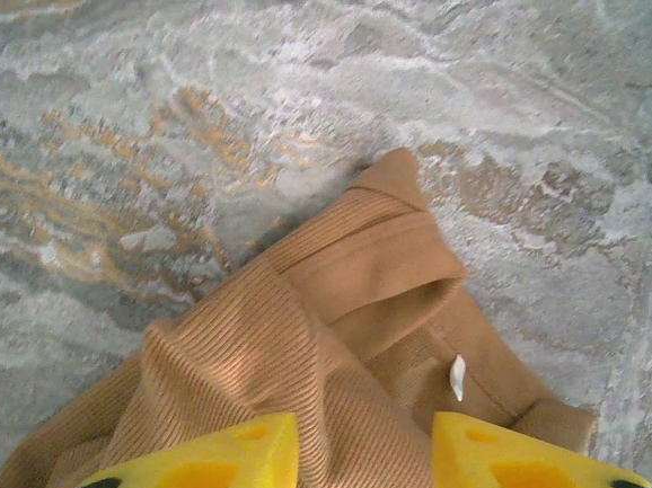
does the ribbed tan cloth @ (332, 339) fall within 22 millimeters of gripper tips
No.
